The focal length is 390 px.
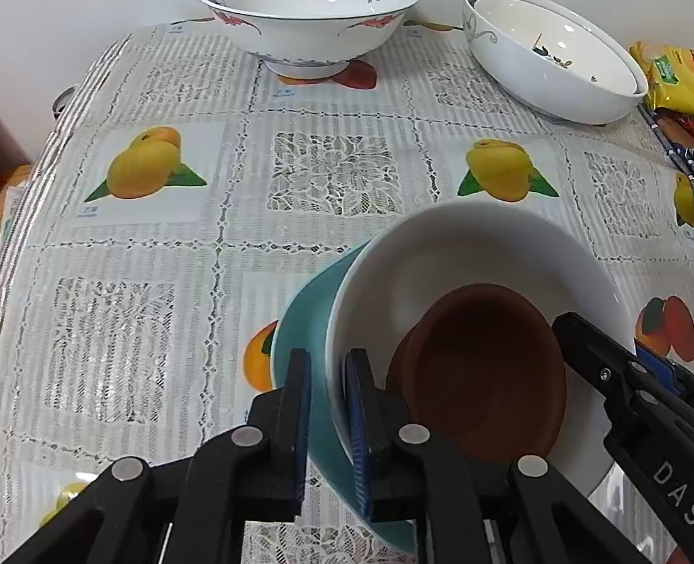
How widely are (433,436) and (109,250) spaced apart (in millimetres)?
208

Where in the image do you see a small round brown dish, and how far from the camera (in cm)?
[487, 373], 12.6 cm

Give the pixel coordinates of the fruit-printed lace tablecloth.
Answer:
(330, 165)

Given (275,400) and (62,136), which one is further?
(62,136)

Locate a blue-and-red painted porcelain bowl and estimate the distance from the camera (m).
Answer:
[307,5], 0.298 m

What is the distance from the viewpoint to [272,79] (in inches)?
11.05

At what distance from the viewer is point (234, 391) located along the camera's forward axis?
0.175m

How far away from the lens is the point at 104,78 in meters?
0.273

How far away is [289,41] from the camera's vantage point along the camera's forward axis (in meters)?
0.216

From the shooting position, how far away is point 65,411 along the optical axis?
0.516ft

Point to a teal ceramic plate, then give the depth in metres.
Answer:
[304, 323], 0.154 metres

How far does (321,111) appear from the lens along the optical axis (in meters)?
0.264

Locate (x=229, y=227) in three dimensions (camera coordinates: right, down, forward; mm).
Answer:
(-67, -31, 213)

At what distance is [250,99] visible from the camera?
0.265m

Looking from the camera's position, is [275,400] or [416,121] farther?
[416,121]

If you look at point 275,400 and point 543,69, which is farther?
point 543,69

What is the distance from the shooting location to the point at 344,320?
107mm

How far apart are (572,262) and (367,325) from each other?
83 millimetres

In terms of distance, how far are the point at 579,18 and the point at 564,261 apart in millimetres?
376

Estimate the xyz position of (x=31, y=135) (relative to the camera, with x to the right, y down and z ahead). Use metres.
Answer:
(-0.475, -0.217, 0.407)

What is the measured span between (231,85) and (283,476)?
293 mm
